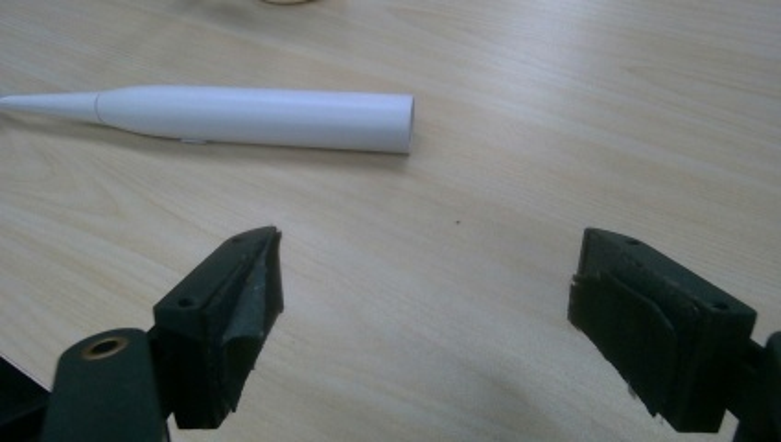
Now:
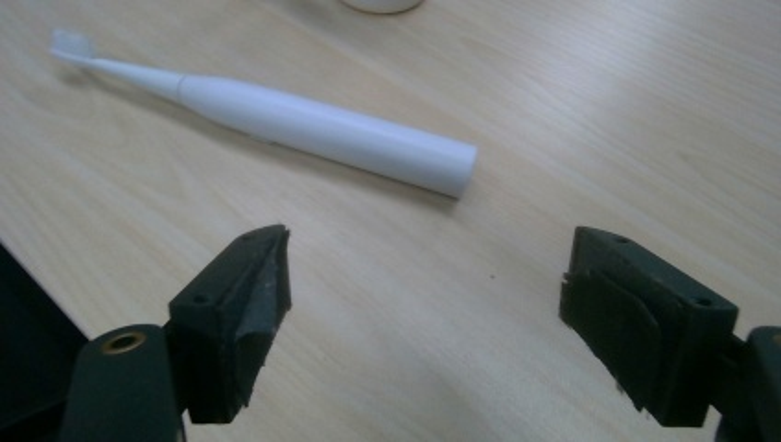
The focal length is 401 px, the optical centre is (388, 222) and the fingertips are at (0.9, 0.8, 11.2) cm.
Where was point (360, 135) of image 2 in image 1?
[290, 110]
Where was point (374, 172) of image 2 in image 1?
[317, 146]
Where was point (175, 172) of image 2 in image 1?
[109, 191]
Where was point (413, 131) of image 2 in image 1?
[344, 94]
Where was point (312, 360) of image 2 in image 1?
[279, 346]
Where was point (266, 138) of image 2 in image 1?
[199, 138]
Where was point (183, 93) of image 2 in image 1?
[101, 110]
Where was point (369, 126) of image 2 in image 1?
[298, 99]
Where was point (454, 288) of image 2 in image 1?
[419, 241]
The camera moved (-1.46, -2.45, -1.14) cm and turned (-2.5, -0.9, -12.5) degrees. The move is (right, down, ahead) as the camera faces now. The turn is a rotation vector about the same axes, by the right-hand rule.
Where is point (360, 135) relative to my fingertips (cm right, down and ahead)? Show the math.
In image 1: (290, 110)
Lens distortion: small
Without the rotation = (290, 110) rotated by (2.5, 0.9, 12.5) degrees = (324, 73)
Disparity in y = 73 − 135 = -62 px
Pixels from centre = 73 − 222 = -149 px
Depth = (focal length × move down − pixels from centre × move ahead) ÷ disparity = (401 × (-2.45) − (-149) × (-1.14)) ÷ (-62) = (-982.45 − 169.86) ÷ (-62) = -1152.31 ÷ (-62) = 18.6 cm
Right of the camera = (x − centre x) × depth ÷ focal length = (360 − 388) × 18.6 ÷ 401 = -1.3 cm
Down from the camera = (y − centre y) × depth ÷ focal length = (135 − 222) × 18.6 ÷ 401 = -4.0 cm
Offset = (right, down, depth) − fingertips = (-1.3, -4.0, 18.6) − (0.9, 0.8, 11.2) = (-2.2, -4.8, 7.4) cm
Between the fingers? no
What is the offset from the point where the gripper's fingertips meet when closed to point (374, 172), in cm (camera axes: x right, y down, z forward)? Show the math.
In image 1: (317, 146)
Lens distortion: small
Without the rotation = (317, 146) rotated by (2.5, 0.9, 12.5) degrees = (343, 115)
Disparity in y = 115 − 172 = -57 px
Pixels from centre = 115 − 222 = -107 px
Depth = (focal length × move down − pixels from centre × move ahead) ÷ disparity = (401 × (-2.45) − (-107) × (-1.14)) ÷ (-57) = (-982.45 − 121.98) ÷ (-57) = -1104.43 ÷ (-57) = 19.4 cm
Right of the camera = (x − centre x) × depth ÷ focal length = (374 − 388) × 19.4 ÷ 401 = -0.7 cm
Down from the camera = (y − centre y) × depth ÷ focal length = (172 − 222) × 19.4 ÷ 401 = -2.4 cm
Offset = (right, down, depth) − fingertips = (-0.7, -2.4, 19.4) − (0.9, 0.8, 11.2) = (-1.6, -3.2, 8.2) cm
Between the fingers? no
